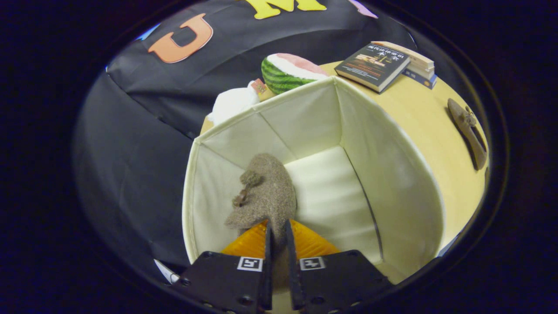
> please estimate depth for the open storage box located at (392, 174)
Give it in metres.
0.087 m.
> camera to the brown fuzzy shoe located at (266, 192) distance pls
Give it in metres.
0.150 m.
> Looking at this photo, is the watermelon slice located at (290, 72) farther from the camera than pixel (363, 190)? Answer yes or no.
Yes.
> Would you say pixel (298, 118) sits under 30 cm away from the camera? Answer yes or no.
Yes.
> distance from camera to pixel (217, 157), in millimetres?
190 mm.
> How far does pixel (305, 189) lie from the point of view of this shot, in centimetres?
23.7 cm.
